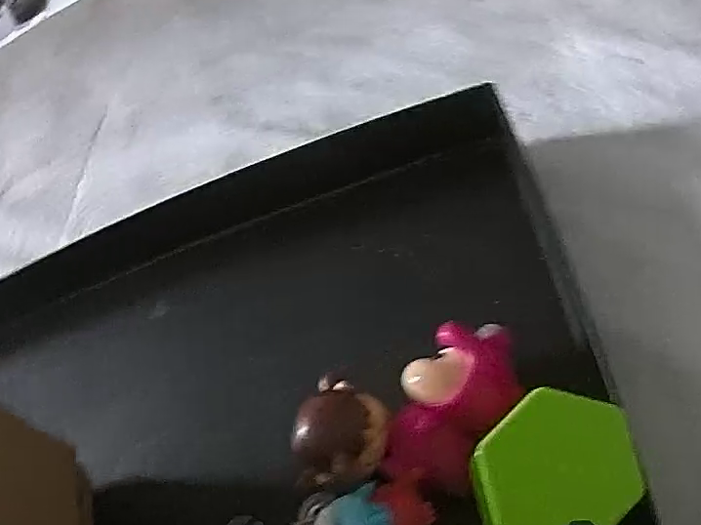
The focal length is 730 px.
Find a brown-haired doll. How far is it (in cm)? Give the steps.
Location: (339, 429)
Opposite edges: (297, 416), (378, 464)
Span in pixels = √((378 − 297)² + (464 − 416)²) = 94 px
Physical span ≈ 3.4 cm
Distance = focal length × physical span / span in pixels = 730 × 3.4 / 94 = 26.4 cm
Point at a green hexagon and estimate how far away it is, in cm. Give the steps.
Location: (556, 464)
Opposite edges: (475, 493), (632, 445)
Span in pixels = √((632 − 475)² + (493 − 445)²) = 164 px
Physical span ≈ 4.9 cm
Distance = focal length × physical span / span in pixels = 730 × 4.9 / 164 = 21.8 cm
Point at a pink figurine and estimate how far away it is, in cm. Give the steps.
Location: (464, 389)
Opposite edges: (434, 486), (476, 331)
Span in pixels = √((476 − 434)² + (486 − 331)²) = 161 px
Physical span ≈ 5.6 cm
Distance = focal length × physical span / span in pixels = 730 × 5.6 / 161 = 25.4 cm
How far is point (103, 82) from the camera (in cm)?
49.8
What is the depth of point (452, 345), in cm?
25.8
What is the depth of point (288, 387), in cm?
30.5
